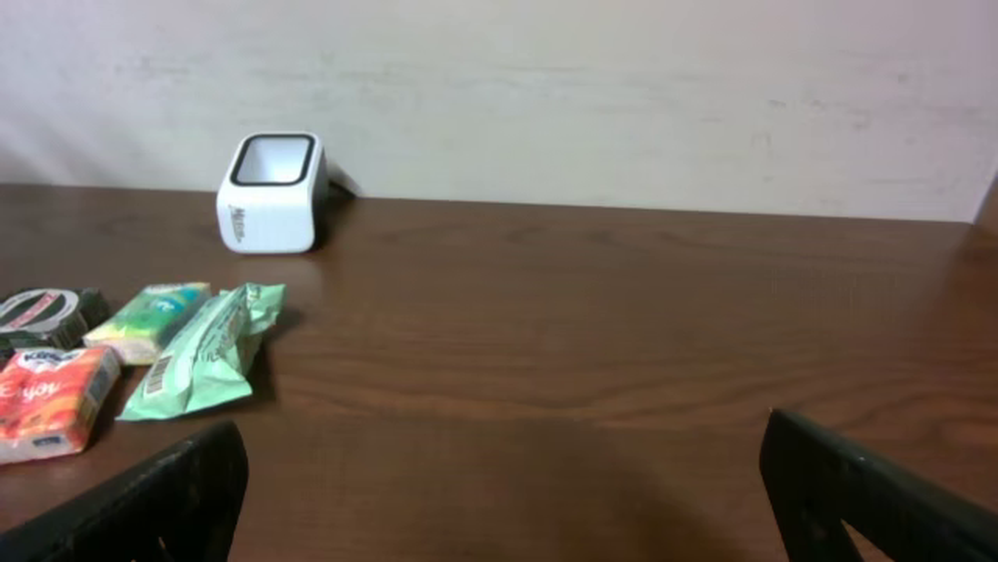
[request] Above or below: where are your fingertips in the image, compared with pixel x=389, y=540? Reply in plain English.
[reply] In the image, the fingertips are above pixel x=389, y=540.
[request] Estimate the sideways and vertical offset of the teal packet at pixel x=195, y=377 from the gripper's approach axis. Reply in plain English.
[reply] It's 7 in to the left and 4 in down in the gripper's frame.
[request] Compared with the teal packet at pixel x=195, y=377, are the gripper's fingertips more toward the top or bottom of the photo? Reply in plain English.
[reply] The gripper's fingertips are nearer the bottom of the photo than the teal packet at pixel x=195, y=377.
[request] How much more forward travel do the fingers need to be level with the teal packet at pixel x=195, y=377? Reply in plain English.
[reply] I'd say 7 in.
